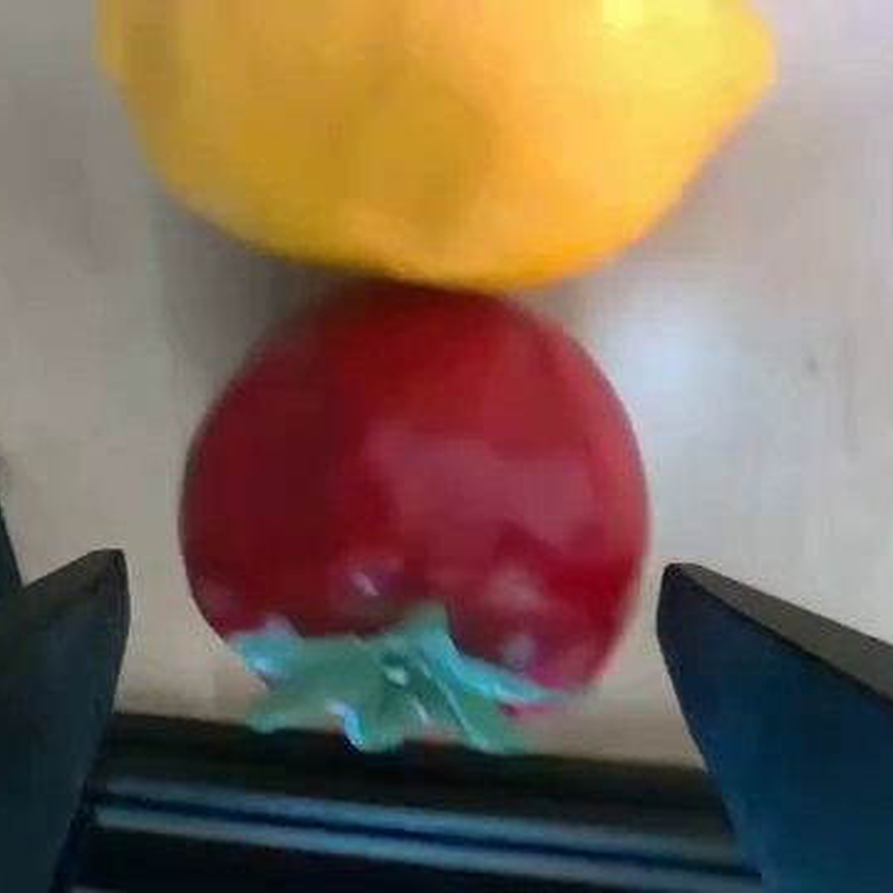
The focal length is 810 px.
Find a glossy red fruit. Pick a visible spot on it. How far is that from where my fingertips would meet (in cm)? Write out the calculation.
Where the fingertips would meet: pixel (409, 588), depth ≈ 10.9 cm
Glossy red fruit: pixel (415, 475), depth ≈ 9.4 cm
Forward = object depth - fingertip depth = 9.4 - 10.9 = -1.5 cm
Right of the fingertips ≈ -0.1 cm
Down from the fingertips ≈ -1.6 cm
Straight-line distance = √(forward² + right² + down²) = √((-1.5)² + (-0.1)² + (-1.6)²) = 2.2 cm
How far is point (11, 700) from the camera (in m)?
0.073
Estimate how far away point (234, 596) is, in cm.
10.5
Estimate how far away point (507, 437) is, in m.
0.097
